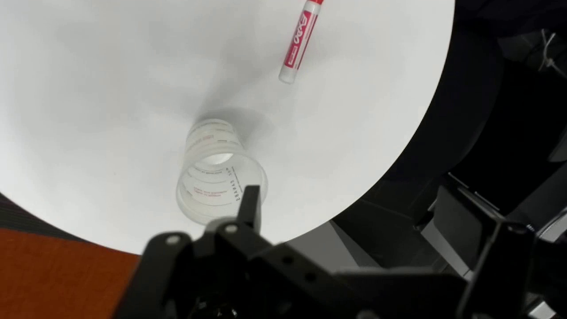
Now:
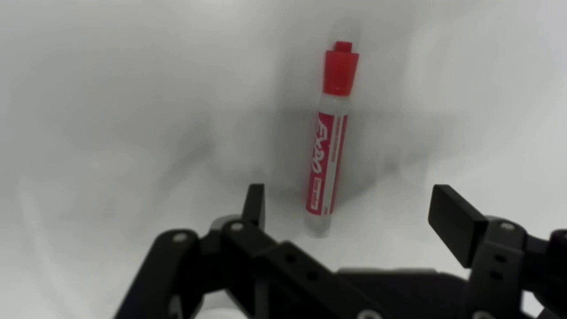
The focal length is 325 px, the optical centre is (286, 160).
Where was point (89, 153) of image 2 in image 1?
out of view
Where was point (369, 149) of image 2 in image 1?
[319, 41]
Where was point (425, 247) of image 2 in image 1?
[334, 111]
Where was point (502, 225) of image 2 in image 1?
on the gripper
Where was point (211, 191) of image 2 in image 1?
[234, 41]
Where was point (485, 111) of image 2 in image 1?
[377, 37]
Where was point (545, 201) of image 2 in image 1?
[397, 100]
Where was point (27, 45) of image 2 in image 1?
out of view
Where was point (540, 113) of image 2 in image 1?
[401, 47]
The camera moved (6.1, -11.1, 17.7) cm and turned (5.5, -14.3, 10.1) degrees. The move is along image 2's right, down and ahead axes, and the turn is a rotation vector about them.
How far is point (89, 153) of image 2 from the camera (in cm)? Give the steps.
Match in image 1: out of view, so can't triangulate
Depth ≈ 17.8 cm
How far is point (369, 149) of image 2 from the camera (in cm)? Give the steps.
Match in image 1: (319, 41)
Lens distortion: small
Without the rotation = (319, 41) rotated by (-5.5, 14.3, -10.1) degrees = (382, 59)
Parallax in y = 59 - 149 = -90 px
Pixels from centre = 59 - 160 = -101 px
Depth = (focal length × move down - pixels from centre × move ahead) / parallax = (325 × (-11.1) - (-101) × 17.7) / (-90) = (-3607.5 - (-1787.7)) / (-90) = -1819.8 / (-90) = 20.2 cm
